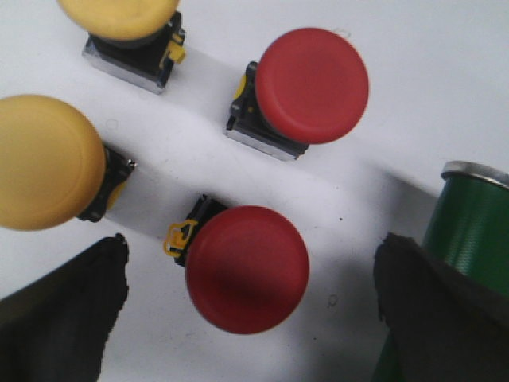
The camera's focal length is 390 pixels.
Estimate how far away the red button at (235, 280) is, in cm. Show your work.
True span ≈ 3.8 cm
Opposite edges: (202, 314), (292, 224)
Span in pixels = sqrt((292 - 202)^2 + (314 - 224)^2) = 127 px
Distance from the camera = focal length * true span / span in pixels = 390 * 3.8 / 127 = 11.7 cm
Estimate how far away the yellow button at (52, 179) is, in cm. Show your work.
True span ≈ 3.6 cm
Opposite edges: (52, 98), (52, 225)
Span in pixels = 225 - 98 = 127 px
Distance from the camera = focal length * true span / span in pixels = 390 * 3.6 / 127 = 11.1 cm
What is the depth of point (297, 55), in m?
0.126
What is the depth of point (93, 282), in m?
0.091
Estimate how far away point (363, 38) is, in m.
0.214
